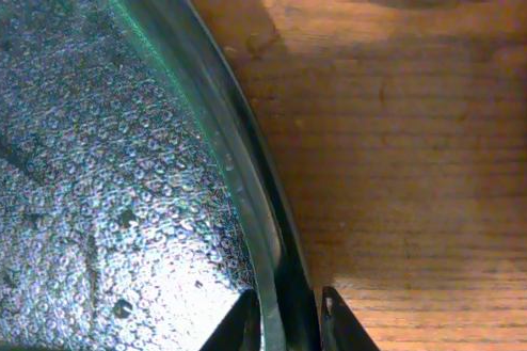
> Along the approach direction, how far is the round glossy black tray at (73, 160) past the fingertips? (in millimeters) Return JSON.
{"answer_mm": 20}
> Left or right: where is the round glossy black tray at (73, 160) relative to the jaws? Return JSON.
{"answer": "left"}
